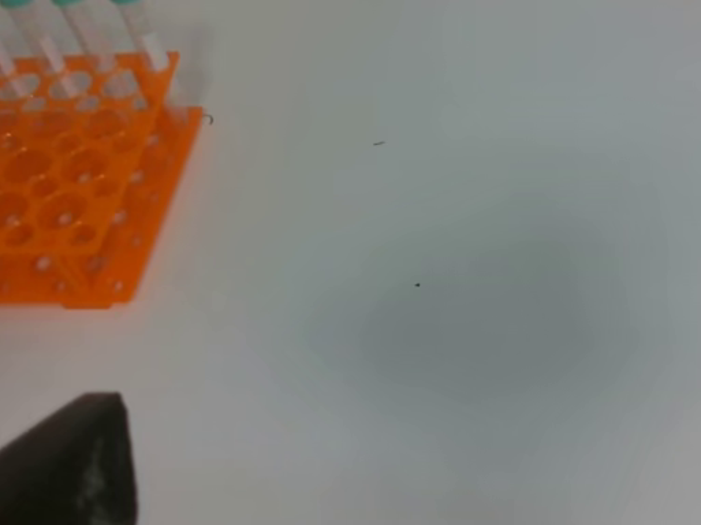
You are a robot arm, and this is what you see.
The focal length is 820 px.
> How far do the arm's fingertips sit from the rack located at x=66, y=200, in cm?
It's 41.1cm.
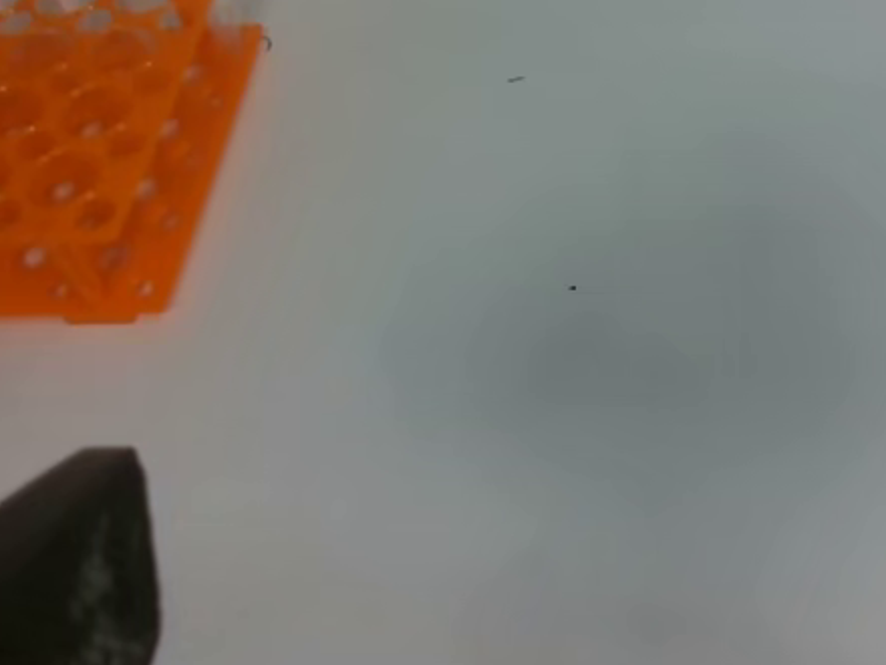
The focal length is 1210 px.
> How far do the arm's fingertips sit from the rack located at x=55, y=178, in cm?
It's 40.6cm.
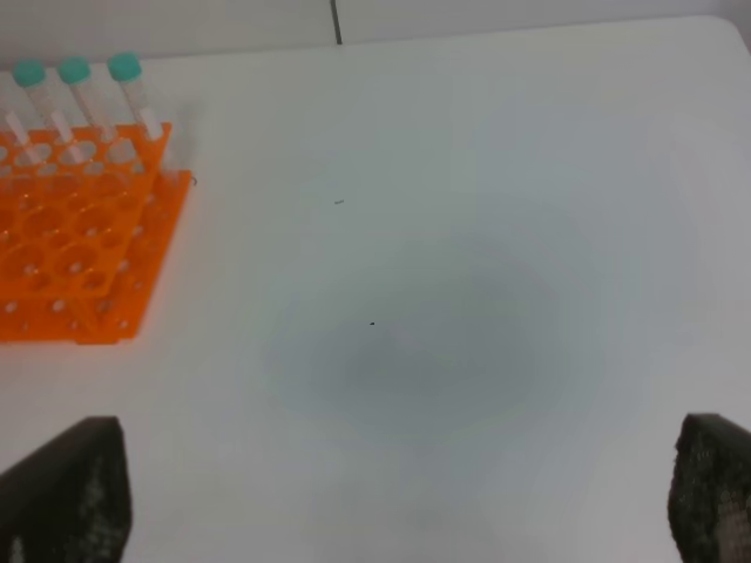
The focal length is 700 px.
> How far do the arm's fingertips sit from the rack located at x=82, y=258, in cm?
It's 40.3cm.
